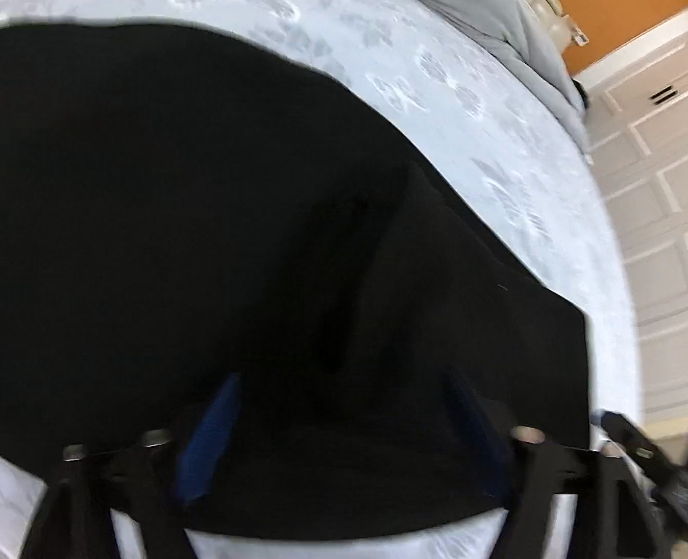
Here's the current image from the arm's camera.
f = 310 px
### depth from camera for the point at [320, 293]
13.7 cm

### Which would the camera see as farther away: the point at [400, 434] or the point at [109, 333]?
The point at [400, 434]

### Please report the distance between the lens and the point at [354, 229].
15.6 cm

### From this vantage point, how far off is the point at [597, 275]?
44.3 cm

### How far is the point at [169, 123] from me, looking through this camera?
12.4 cm

